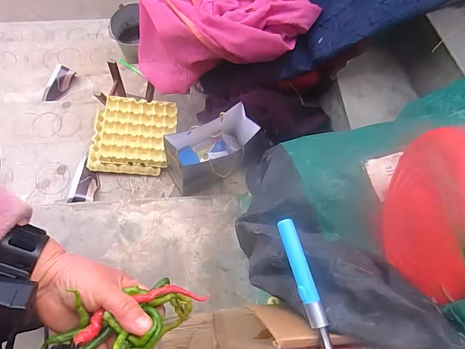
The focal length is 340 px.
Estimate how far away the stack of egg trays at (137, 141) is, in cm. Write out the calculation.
Opposite edges: (93, 132), (176, 132)
Actual size ≈ 34.6 cm
Apparent size = 176 - 93 = 83 px
Depth = focal length · actual size / apparent size = 340 · 34.6 / 83 = 141.7 cm
